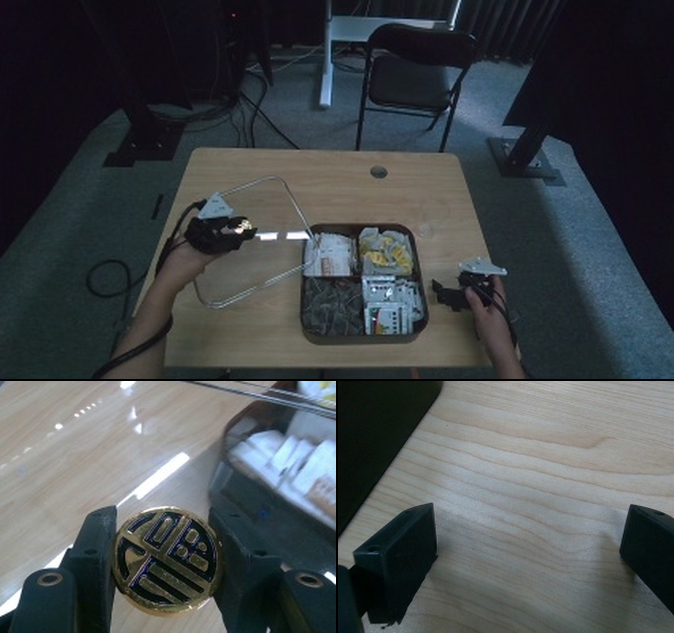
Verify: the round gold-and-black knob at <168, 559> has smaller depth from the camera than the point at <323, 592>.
no

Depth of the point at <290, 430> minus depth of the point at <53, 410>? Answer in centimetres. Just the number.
-4.4

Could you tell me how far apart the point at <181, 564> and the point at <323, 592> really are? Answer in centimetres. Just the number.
3.7

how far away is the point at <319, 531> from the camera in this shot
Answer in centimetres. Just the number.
19.7

